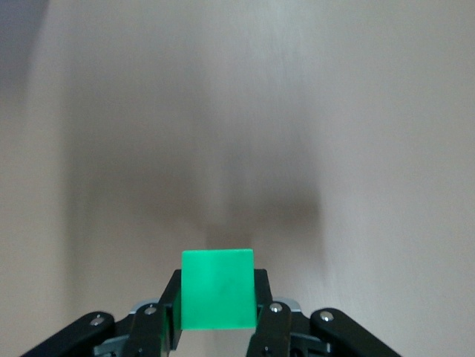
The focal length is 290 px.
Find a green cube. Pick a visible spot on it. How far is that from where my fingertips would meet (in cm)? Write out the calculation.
Where the fingertips would meet: at (220, 284), depth ≈ 16.4 cm
Green cube: at (218, 297), depth ≈ 12.8 cm
Ahead = object depth - fingertip depth = 12.8 - 16.4 = -3.6 cm
Right of the fingertips ≈ 0.2 cm
Down from the fingertips ≈ -0.7 cm
Straight-line distance = √(ahead² + right² + down²) = √((-3.6)² + 0.2² + (-0.7)²) = 3.7 cm
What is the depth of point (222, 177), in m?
0.24
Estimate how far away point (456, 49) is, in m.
0.23
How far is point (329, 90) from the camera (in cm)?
23.6
